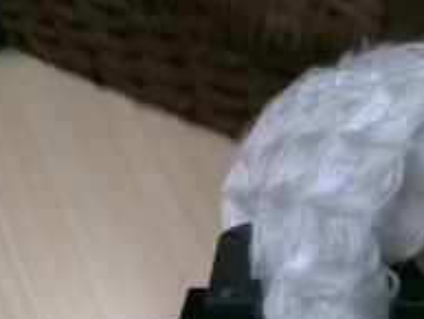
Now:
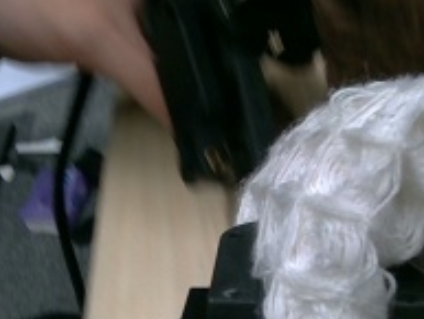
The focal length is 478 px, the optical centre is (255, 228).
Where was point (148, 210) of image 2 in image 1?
out of view
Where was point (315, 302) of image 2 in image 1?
moved
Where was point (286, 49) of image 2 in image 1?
out of view
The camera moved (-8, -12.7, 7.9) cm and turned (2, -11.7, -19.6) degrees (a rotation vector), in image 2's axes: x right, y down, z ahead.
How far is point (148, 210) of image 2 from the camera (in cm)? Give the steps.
In image 1: out of view, so can't triangulate
Depth by eye ≈ 21.6 cm
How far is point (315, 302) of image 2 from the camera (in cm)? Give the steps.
In image 1: it moved, so can't triangulate
Depth by eye ≈ 7.0 cm
